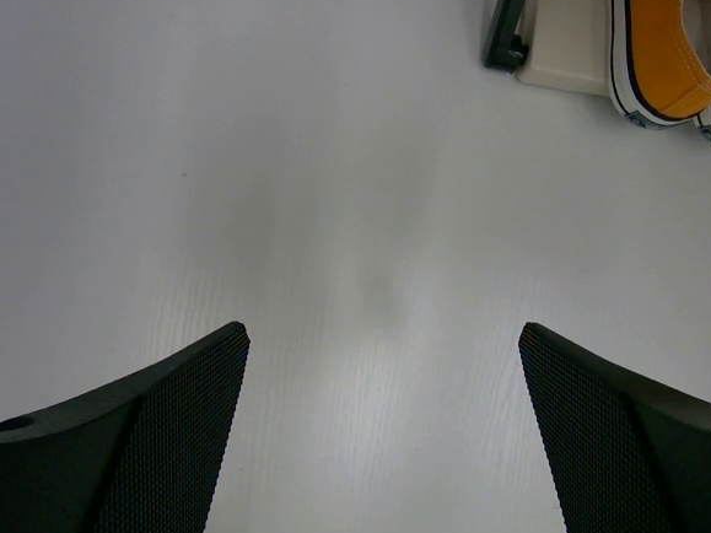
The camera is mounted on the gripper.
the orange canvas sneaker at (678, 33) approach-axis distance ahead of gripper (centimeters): 21.2
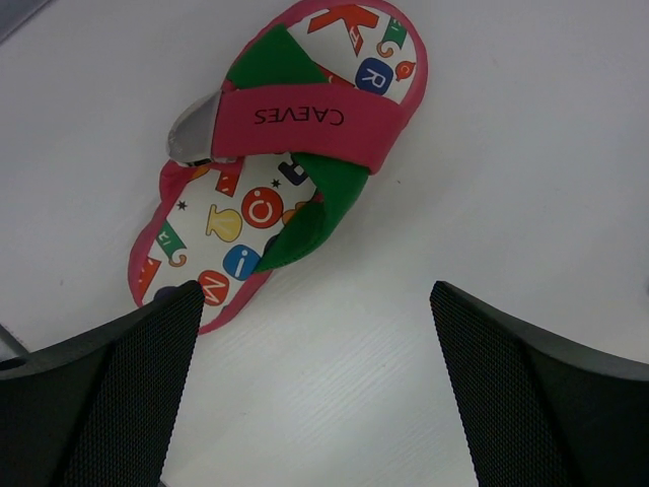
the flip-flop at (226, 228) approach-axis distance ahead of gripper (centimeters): 8.7
